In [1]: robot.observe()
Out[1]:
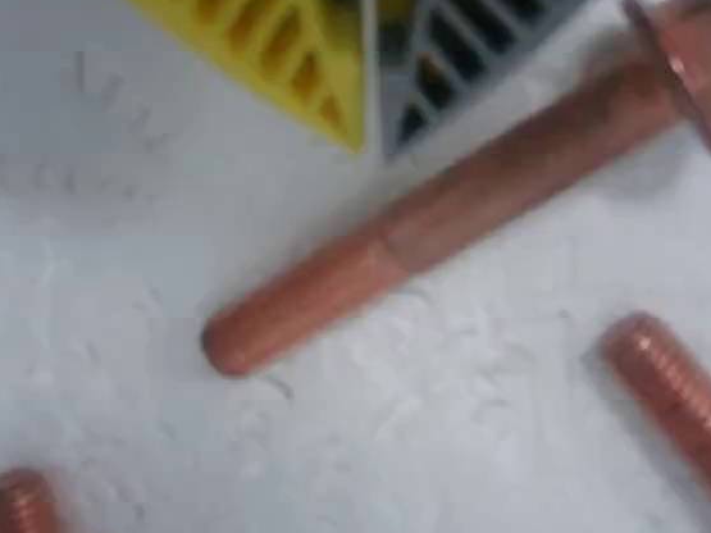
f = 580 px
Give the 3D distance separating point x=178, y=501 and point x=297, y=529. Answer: Just about 0.032m.
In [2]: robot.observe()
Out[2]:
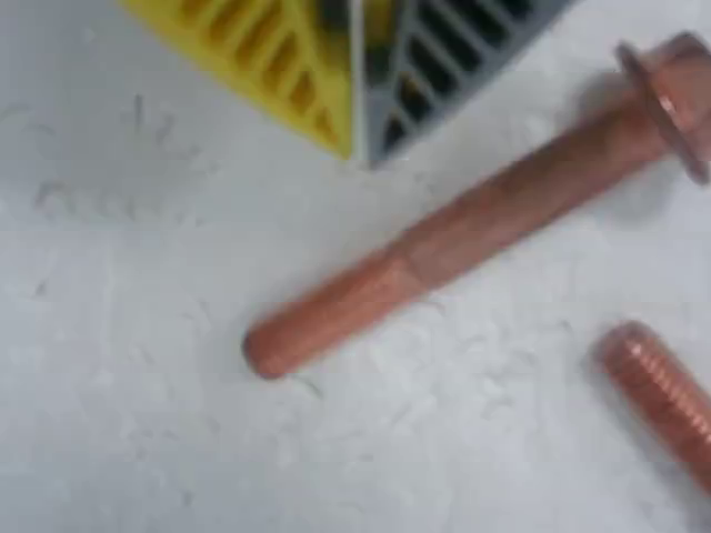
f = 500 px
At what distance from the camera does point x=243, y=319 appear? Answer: Point x=243, y=319 sits about 0.167m away.
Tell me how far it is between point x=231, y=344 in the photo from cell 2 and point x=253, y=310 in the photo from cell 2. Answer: About 0.013m.
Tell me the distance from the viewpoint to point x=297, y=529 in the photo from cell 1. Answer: Estimated at 0.144m.
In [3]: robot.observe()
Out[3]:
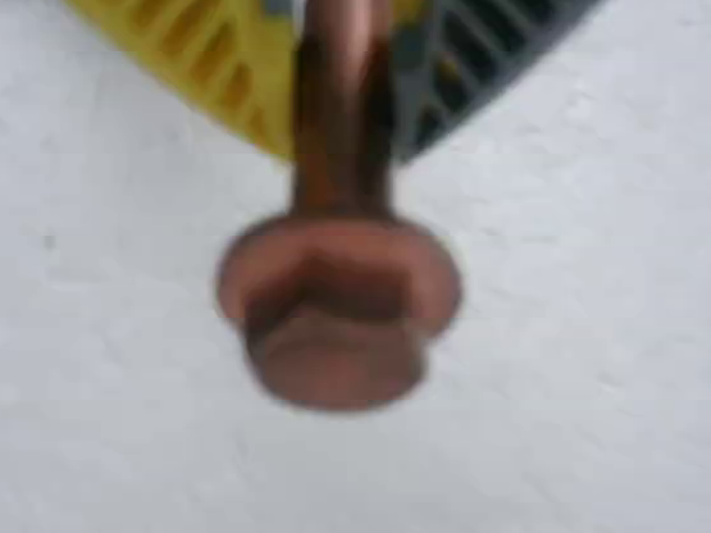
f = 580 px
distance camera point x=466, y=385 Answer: That's 0.284m.
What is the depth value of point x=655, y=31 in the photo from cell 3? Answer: That's 0.250m.
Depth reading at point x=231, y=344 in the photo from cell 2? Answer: Depth: 0.164m.
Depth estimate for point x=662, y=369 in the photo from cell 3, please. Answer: It's about 0.264m away.
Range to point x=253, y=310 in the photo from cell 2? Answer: Roughly 0.168m.
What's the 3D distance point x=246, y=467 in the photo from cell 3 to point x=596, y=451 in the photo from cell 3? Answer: Around 0.177m, point to point.
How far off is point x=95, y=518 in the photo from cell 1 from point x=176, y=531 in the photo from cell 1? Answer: 0.020m or so.
